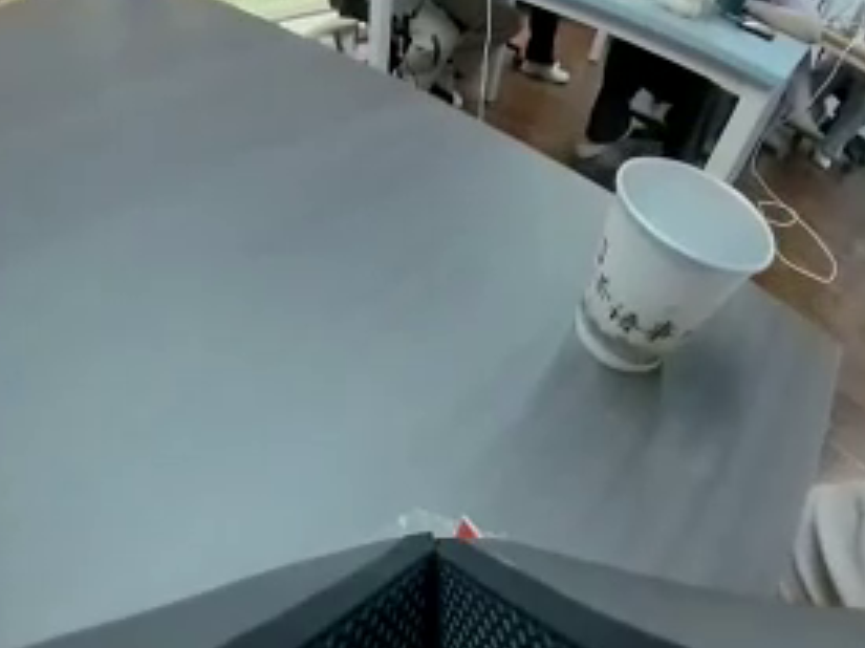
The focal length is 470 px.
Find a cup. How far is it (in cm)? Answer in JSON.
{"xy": [671, 262], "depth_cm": 18.5}
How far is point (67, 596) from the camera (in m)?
0.131
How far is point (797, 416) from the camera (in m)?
0.228
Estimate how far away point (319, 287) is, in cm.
25.4
